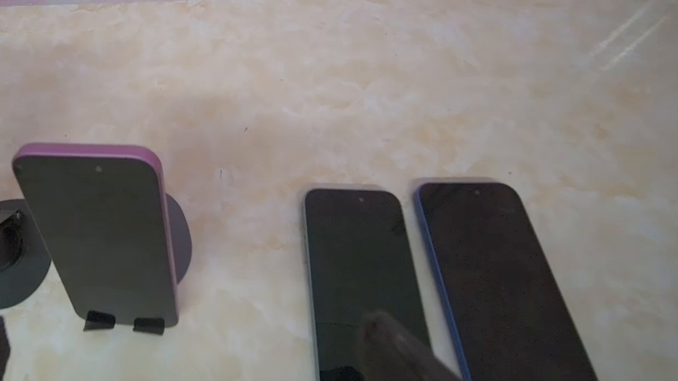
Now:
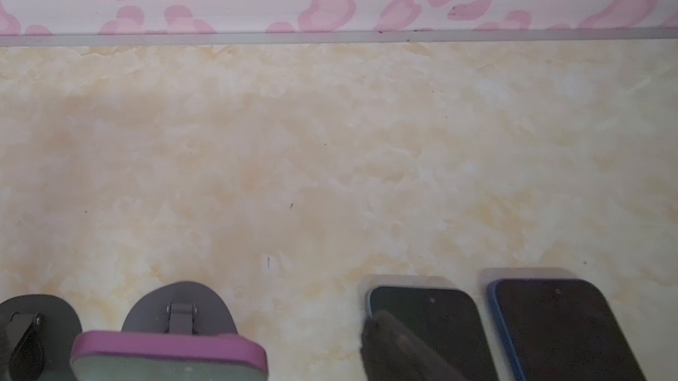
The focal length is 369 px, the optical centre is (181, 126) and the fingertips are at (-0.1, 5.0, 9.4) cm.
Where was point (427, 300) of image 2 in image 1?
[356, 200]
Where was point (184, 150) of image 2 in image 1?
[154, 86]
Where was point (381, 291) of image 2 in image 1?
[316, 193]
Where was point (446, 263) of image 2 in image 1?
[380, 174]
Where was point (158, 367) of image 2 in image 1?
[72, 167]
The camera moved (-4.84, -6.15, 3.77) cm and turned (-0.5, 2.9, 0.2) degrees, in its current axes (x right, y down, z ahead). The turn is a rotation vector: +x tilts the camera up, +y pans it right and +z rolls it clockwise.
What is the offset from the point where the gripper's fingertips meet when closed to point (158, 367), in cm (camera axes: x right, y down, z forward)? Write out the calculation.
Same point in image 1: (72, 167)
Lens distortion: small
Without the rotation = (72, 167) rotated by (0.5, -2.9, -0.2) degrees = (52, 165)
Shift in y = 165 - 367 = -202 px
Pixels from centre = 165 - 126 = 39 px
Depth = (focal length · move down - pixels from centre · move ahead) / shift = (369 · (-6.15) - 39 · 3.77) / (-202) = (-2269.35 - 147.03) / (-202) = -2416.38 / (-202) = 12.0 cm
Right of the camera ≈ -0.8 cm
Down from the camera ≈ 7.4 cm
Offset = (right, down, depth) - fingertips = (-0.8, 7.4, 12.0) - (-0.1, 5.0, 9.4) = (-0.7, 2.4, 2.6) cm
Would closing now pinch that exact spot? no
